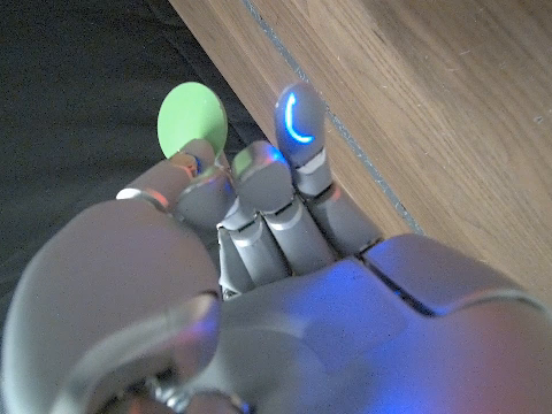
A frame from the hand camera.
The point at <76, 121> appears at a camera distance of 592 millimetres.
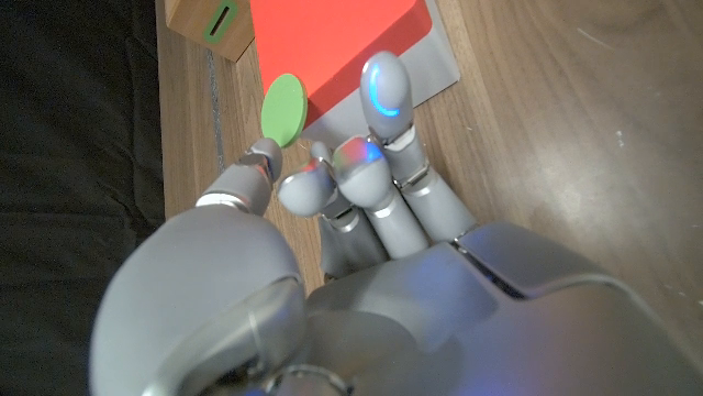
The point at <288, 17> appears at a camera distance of 168 millimetres.
